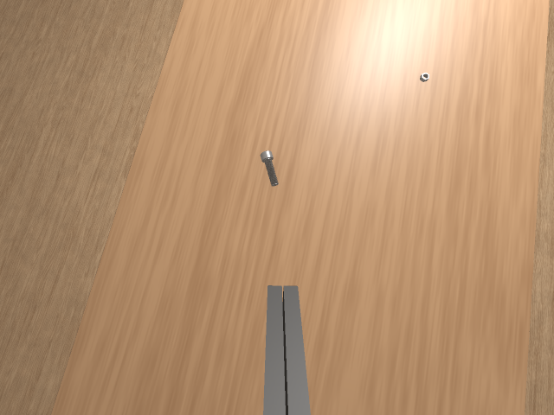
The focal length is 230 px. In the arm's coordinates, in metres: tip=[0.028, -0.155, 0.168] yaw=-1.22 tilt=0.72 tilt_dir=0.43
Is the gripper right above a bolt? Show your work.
Bolt: at (269, 167)
Spot straight below the gripper: (285, 267)
Gap right in the picture ≈ -0.021 m
Gap up in the picture ≈ 0.125 m
Picture right, in the arm's axes = (cos(yaw), sin(yaw)) = (cos(-1.22), sin(-1.22)) = (0.344, -0.939)
Picture up, in the arm's axes = (-sin(yaw), cos(yaw)) = (0.939, 0.344)
Move = gap right × picture right + gap up × picture up = -0.021 × (0.344, -0.939) + 0.125 × (0.939, 0.344) = (0.110, 0.063) m
Goal = tip + move = (0.028, -0.155) + (0.110, 0.063) = (0.138, -0.092) m
Length of the move = √(0.110² + 0.063²) = 0.127 m
Lined up (within 0.02 m)? 0.127 ≥ 0.02, so no
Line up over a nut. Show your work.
Nut: at (424, 75)
Spot straight below the gripper: (285, 267)
Gap right in the picture ≈ 0.184 m
Gap up in the picture ≈ 0.258 m
Picture right, in the arm's axes = (cos(yaw), sin(yaw)) = (cos(-1.22), sin(-1.22)) = (0.344, -0.939)
Picture up, in the arm's axes = (-sin(yaw), cos(yaw)) = (0.939, 0.344)
Move = gap right × picture right + gap up × picture up = 0.184 × (0.344, -0.939) + 0.258 × (0.939, 0.344) = (0.306, -0.084) m
Goal = tip + move = (0.028, -0.155) + (0.306, -0.084) = (0.334, -0.239) m
Length of the move = √(0.306² + (-0.084)²) = 0.317 m
Lined up before the move (within 0.02 m)? 0.317 ≥ 0.02, so no
